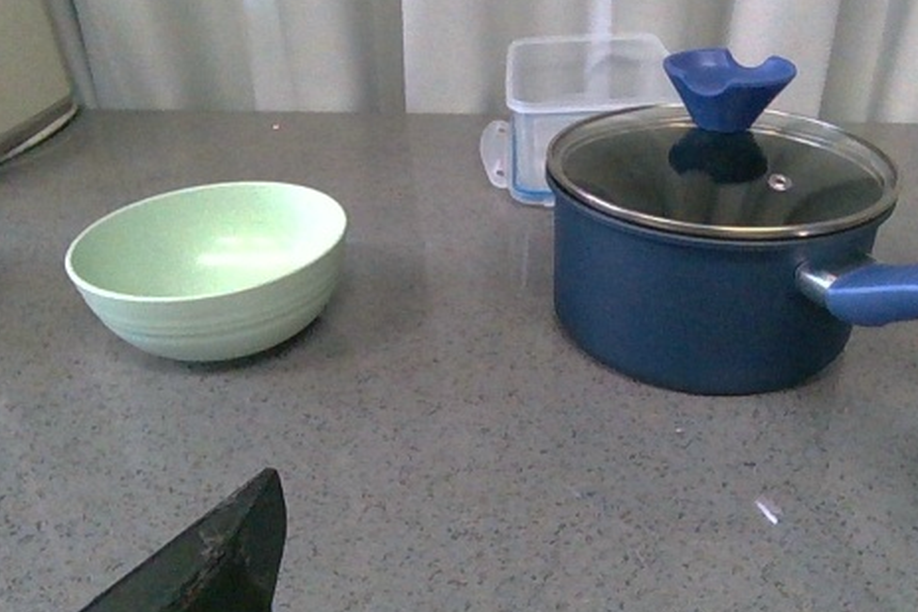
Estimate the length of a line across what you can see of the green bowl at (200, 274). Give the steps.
True size ≈ 12.5 cm
Edges: (66, 271), (339, 271)
Size in the image = 339 - 66 = 273 px
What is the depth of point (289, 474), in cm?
33.0
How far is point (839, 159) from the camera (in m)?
0.389
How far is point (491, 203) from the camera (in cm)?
57.2
